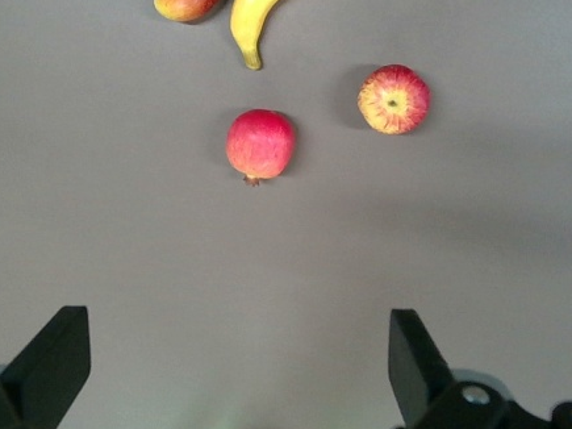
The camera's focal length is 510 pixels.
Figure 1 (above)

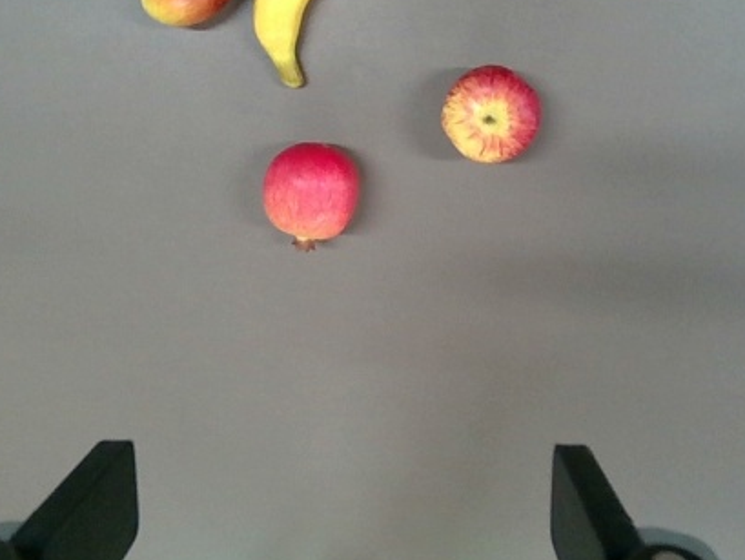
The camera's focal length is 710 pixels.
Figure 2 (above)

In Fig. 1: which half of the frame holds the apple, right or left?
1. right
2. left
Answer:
1. right
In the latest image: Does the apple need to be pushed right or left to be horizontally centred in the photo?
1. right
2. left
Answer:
2. left
